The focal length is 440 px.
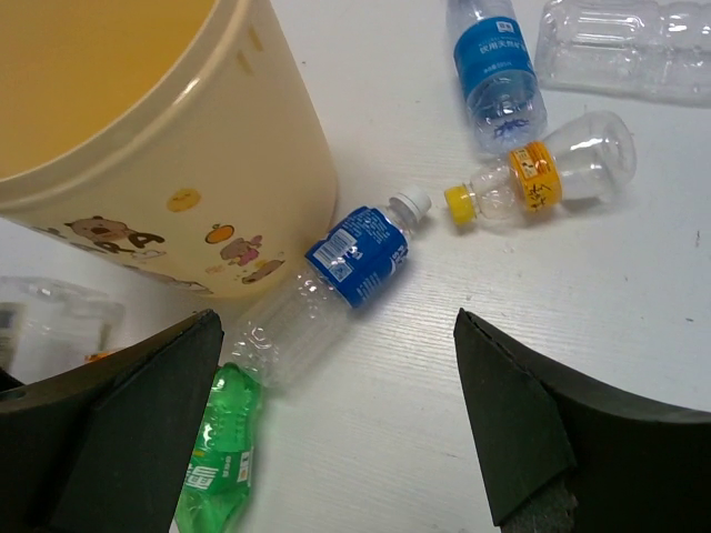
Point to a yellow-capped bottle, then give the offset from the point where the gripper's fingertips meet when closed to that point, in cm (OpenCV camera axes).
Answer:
(533, 177), offset (14.6, -9.2, 19.1)

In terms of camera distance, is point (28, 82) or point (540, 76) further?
point (540, 76)

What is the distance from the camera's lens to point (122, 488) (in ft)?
0.294

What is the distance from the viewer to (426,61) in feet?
1.530

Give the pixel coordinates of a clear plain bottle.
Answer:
[622,44]

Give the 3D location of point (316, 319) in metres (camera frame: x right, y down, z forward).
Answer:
(-0.035, 0.041, 0.388)

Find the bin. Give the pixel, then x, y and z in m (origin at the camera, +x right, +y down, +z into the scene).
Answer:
(166, 144), at (-0.094, -0.064, 0.214)

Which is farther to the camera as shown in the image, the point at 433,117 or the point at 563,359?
the point at 433,117

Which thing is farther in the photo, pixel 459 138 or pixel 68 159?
pixel 459 138

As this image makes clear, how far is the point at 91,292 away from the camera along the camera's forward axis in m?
0.467

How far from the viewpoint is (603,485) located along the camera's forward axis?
6.2 centimetres

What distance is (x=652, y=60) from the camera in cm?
39.4

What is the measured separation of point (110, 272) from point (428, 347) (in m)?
0.350

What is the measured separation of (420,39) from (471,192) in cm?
22.0

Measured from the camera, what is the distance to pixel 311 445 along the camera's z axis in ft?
1.190

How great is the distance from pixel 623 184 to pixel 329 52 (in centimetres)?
34.5

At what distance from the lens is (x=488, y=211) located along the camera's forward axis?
37.4cm

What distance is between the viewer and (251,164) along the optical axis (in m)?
0.270

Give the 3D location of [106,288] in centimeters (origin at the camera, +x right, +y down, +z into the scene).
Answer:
(-26.9, 1.6, 46.5)

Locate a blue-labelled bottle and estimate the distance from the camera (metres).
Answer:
(356,255), 0.341 metres

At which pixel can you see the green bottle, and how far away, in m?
[216, 455], 0.329 m

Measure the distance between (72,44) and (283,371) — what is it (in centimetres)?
30.4
